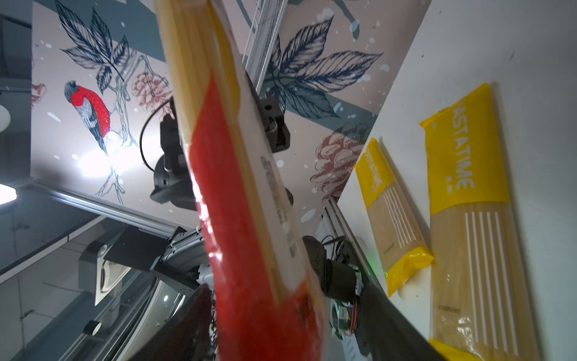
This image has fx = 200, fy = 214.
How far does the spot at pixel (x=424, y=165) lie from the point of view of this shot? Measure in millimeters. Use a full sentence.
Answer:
The range from the camera to the spot at pixel (x=424, y=165) is 328 mm.
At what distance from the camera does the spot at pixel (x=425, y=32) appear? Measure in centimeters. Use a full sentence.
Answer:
The camera sees the spot at pixel (x=425, y=32) at a depth of 44.9 cm.
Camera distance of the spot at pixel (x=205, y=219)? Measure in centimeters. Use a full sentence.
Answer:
In this image, the depth of the spot at pixel (x=205, y=219) is roughly 6.5 cm.
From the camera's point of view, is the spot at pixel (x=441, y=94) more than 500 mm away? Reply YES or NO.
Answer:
NO
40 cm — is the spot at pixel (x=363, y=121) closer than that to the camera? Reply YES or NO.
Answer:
NO
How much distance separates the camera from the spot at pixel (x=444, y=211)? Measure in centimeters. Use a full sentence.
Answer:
In camera coordinates, the spot at pixel (x=444, y=211) has a depth of 24.1 cm.
